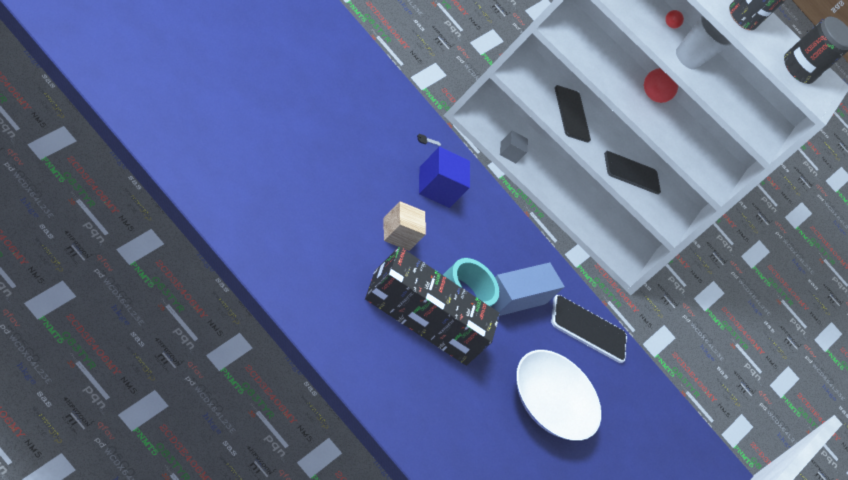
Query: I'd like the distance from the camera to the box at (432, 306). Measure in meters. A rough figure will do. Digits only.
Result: 3.6
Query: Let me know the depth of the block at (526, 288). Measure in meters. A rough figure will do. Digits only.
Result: 3.8
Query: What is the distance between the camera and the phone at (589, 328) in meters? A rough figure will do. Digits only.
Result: 3.9
